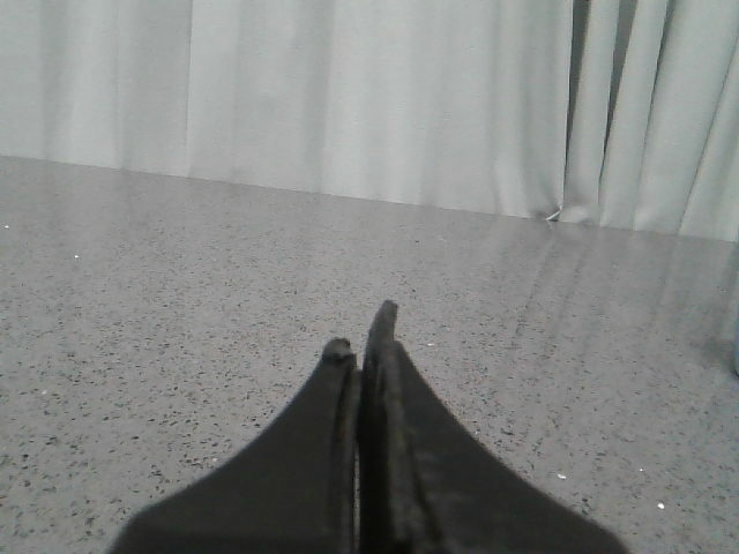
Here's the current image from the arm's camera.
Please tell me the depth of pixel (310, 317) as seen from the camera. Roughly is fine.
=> roughly 16 inches
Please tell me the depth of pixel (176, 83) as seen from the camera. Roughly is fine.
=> roughly 29 inches
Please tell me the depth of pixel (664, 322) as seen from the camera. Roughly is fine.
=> roughly 19 inches
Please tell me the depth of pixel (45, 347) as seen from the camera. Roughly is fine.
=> roughly 13 inches
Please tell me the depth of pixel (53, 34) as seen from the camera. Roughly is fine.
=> roughly 28 inches
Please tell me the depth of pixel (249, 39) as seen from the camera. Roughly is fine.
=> roughly 28 inches
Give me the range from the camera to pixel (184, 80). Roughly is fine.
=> roughly 29 inches
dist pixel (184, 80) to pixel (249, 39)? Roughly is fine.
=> roughly 4 inches
